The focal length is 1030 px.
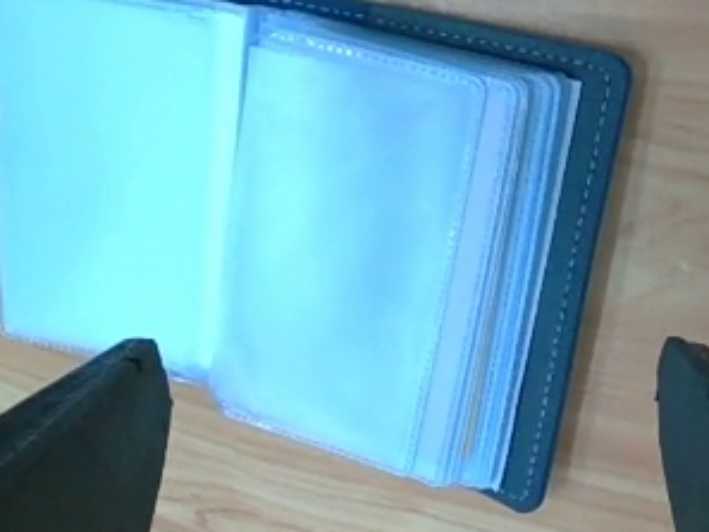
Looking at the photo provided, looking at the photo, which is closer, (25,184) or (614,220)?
(614,220)

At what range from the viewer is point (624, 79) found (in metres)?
0.193

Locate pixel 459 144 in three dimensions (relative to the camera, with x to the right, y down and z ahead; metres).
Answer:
(0.022, -0.025, 0.207)

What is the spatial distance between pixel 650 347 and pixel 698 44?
63 millimetres

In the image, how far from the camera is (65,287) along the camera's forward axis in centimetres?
26.6

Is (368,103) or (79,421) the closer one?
(79,421)

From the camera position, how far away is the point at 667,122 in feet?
0.646

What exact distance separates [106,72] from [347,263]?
0.073 meters

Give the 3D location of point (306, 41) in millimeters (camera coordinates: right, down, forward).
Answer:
(-10, -48, 218)

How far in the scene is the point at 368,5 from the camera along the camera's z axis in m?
0.219

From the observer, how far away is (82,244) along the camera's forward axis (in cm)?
26.1

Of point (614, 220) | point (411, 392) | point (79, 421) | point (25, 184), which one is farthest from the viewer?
point (25, 184)

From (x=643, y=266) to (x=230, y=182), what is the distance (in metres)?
0.095

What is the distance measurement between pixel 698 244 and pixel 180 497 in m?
0.167

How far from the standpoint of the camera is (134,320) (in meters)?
0.262

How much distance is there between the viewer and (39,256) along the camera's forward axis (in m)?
0.265

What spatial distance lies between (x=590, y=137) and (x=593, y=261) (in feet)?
0.087

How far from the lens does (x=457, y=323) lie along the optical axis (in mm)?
219

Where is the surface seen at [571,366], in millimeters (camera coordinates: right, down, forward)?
(46, 21, 217)

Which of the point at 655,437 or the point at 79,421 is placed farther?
the point at 655,437

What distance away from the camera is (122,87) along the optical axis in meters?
0.242

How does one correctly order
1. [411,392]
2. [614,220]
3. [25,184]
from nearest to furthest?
[614,220]
[411,392]
[25,184]

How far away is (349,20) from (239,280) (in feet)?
0.219
